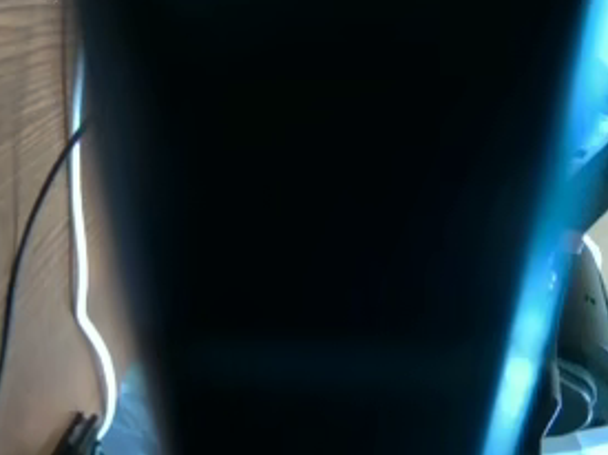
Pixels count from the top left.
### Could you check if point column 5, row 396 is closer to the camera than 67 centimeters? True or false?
True.

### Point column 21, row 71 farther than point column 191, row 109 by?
Roughly 39 centimeters.

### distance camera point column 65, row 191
Roughly 54 centimeters.

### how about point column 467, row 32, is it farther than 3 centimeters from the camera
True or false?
True.

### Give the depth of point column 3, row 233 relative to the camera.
Roughly 45 centimeters.

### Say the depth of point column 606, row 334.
Roughly 29 centimeters.

